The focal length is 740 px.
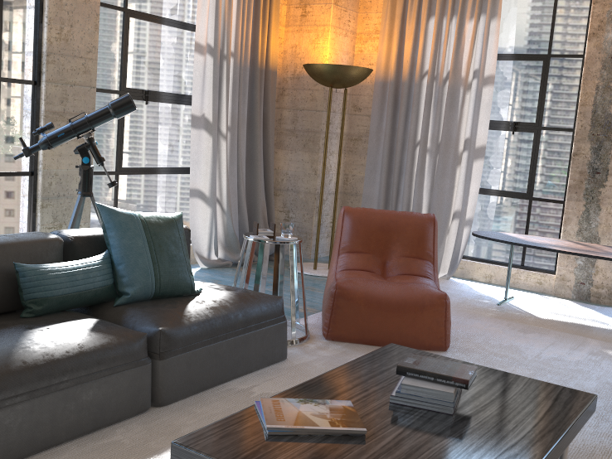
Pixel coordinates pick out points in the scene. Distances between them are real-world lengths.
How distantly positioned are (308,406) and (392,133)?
4897 millimetres

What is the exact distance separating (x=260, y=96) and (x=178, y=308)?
12.2ft

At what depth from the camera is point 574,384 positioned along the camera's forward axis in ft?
13.4

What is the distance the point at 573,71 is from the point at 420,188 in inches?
64.2

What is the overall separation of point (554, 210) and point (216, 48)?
10.7 ft

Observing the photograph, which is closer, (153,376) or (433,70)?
(153,376)

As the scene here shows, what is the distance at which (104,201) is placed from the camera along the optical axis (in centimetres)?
566

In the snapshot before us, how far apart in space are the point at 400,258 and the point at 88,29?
2.74 metres

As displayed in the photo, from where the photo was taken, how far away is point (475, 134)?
660 cm

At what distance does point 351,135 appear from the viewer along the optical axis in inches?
296

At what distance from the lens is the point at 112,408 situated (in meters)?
2.96

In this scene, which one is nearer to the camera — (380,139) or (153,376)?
(153,376)

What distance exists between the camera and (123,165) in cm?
576

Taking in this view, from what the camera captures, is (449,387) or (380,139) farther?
(380,139)

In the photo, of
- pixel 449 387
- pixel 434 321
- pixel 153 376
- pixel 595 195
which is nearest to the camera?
pixel 449 387

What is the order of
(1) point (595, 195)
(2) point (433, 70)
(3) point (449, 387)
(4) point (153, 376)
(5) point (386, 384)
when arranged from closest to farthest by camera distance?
(3) point (449, 387)
(5) point (386, 384)
(4) point (153, 376)
(1) point (595, 195)
(2) point (433, 70)

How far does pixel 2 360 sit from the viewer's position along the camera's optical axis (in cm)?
257

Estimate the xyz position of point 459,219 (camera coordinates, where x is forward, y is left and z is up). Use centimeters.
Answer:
(670, -138, 9)

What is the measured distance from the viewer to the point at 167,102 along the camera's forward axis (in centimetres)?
608

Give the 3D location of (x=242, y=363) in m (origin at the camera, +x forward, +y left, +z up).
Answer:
(3.68, 0.32, -0.67)

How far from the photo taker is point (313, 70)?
6.31 meters

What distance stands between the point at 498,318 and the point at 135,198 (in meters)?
2.97

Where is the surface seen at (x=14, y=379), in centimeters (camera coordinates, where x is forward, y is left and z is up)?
(255, 103, -53)
